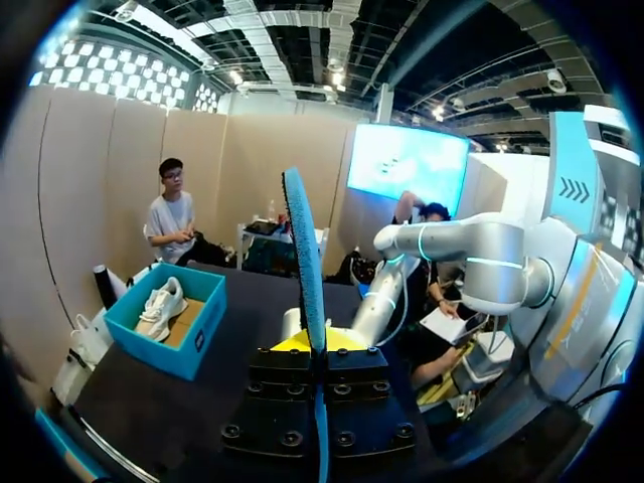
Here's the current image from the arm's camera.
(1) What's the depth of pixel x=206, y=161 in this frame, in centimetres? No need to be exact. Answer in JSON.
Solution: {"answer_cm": 216}
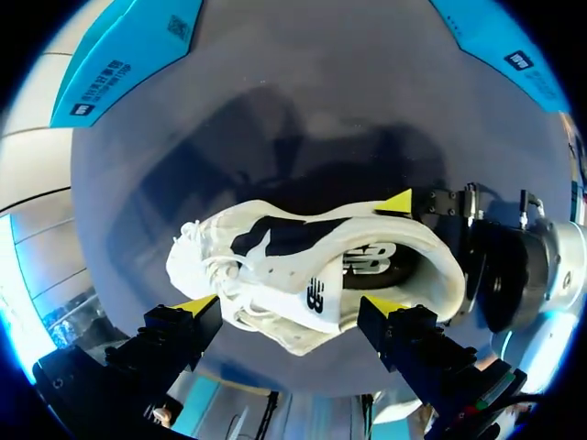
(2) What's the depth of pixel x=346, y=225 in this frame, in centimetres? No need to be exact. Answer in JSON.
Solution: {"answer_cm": 14}
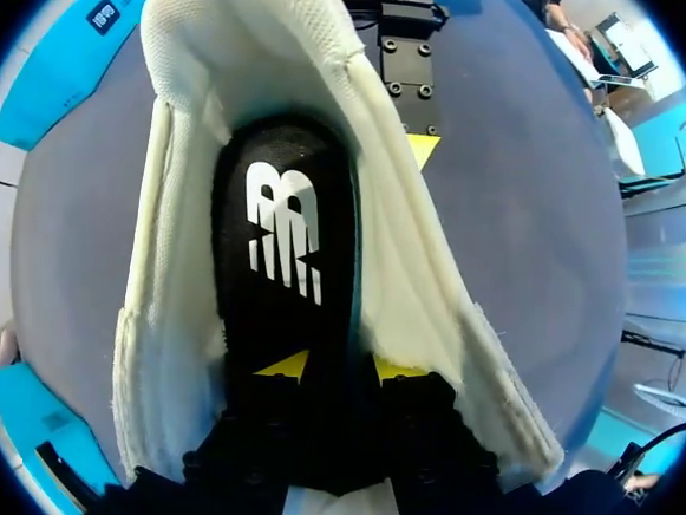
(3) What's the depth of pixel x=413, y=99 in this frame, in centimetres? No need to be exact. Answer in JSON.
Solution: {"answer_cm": 8}
